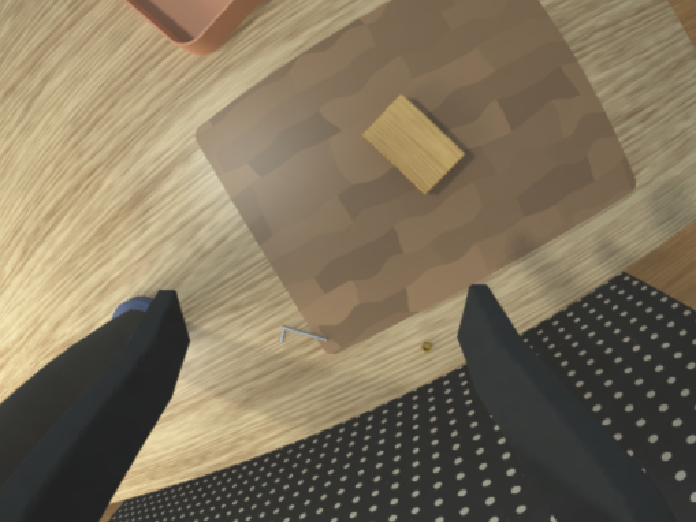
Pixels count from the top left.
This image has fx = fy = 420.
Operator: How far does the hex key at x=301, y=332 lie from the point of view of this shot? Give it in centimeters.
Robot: Approx. 42.6 cm
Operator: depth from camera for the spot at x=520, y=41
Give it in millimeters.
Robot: Approx. 341 mm
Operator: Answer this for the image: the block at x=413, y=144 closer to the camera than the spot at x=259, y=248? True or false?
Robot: True
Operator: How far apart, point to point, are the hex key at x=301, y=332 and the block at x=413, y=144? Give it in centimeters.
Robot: Approx. 22.0 cm
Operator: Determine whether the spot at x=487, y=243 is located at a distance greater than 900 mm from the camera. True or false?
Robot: False
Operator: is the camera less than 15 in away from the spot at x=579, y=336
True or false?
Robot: False
